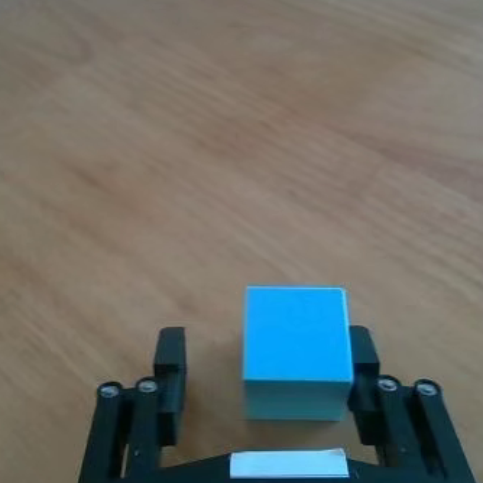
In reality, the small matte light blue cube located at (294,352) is 3.0 cm wide.
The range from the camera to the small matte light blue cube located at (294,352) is 15.9 cm.
